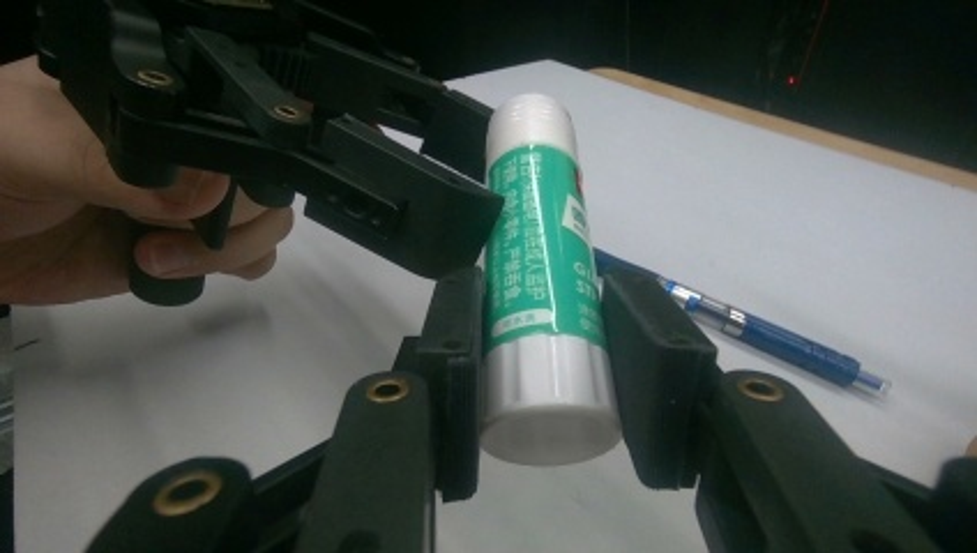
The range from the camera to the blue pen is 21.4 cm.
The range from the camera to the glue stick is 7.2 cm.
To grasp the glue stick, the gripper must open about 1.9 cm.
